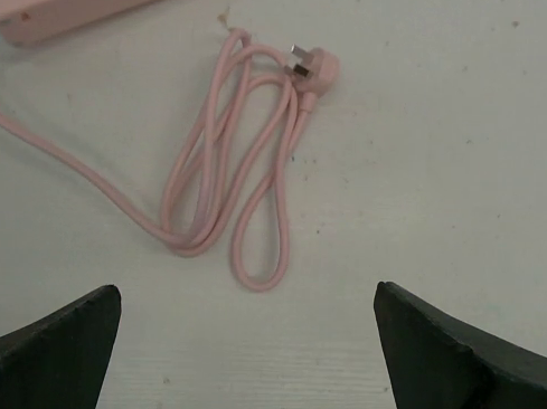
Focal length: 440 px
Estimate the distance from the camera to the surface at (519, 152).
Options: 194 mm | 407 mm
407 mm
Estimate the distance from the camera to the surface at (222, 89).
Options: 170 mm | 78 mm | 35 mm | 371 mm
371 mm
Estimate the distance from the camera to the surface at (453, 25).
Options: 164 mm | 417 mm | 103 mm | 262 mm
417 mm
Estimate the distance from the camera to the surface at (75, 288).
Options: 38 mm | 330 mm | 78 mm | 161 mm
330 mm
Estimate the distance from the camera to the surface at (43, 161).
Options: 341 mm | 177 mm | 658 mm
341 mm
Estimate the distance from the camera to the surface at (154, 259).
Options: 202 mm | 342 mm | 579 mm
342 mm
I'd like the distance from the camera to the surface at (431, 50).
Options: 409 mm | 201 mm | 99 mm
409 mm
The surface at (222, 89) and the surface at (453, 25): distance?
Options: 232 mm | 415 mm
232 mm
